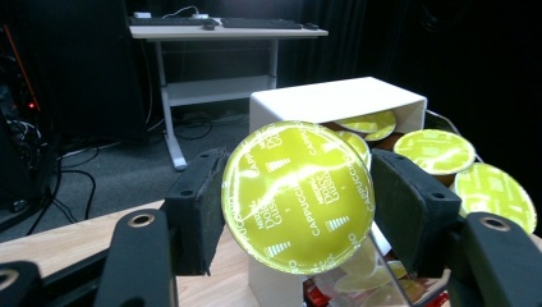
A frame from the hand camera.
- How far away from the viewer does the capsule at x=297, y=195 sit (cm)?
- 8.4 centimeters
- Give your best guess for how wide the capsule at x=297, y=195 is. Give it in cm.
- 4.8 centimeters
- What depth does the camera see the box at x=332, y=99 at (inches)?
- 8.7 inches
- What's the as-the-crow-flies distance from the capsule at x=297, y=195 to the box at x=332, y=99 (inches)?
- 6.1 inches
